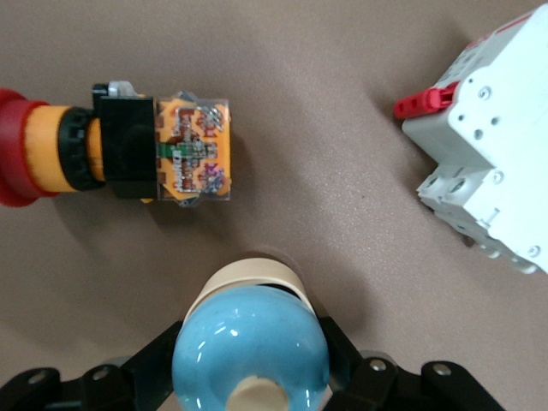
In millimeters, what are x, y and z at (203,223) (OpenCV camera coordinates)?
(-30, 7, 137)

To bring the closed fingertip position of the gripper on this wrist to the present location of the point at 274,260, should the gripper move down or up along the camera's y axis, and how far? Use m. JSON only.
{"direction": "up", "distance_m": 0.037}

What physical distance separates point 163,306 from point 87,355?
0.04 meters

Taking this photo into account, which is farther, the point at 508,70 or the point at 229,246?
the point at 229,246

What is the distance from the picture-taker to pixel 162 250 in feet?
0.45

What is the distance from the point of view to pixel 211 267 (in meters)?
0.14

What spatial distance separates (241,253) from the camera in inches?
5.50

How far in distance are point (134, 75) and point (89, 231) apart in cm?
6.5

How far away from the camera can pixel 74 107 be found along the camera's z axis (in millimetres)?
107

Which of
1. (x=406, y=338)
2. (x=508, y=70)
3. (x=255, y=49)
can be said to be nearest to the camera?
(x=508, y=70)

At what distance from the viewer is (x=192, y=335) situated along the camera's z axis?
0.359ft

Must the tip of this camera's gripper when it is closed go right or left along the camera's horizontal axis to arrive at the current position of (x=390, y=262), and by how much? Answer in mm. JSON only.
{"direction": "right", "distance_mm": 60}

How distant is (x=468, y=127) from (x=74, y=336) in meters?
0.17

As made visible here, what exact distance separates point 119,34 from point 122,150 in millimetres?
54

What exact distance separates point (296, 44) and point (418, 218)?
87mm

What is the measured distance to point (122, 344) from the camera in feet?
0.47

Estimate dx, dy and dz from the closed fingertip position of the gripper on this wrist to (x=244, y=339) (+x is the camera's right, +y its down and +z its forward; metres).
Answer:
(0.001, -0.018, -0.059)

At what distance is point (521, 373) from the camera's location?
6.08 inches

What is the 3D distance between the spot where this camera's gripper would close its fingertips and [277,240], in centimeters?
5.3

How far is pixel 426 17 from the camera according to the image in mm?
127

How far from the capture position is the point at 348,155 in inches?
5.30

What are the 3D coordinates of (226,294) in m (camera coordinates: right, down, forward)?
(-0.017, 0.031, 0.116)

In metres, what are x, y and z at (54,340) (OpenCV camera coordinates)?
(-0.096, 0.058, 0.142)

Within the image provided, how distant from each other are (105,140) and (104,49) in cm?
4.9

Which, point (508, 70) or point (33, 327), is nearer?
point (508, 70)

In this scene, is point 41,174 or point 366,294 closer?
point 41,174

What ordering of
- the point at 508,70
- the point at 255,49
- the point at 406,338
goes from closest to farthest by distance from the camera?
the point at 508,70
the point at 255,49
the point at 406,338
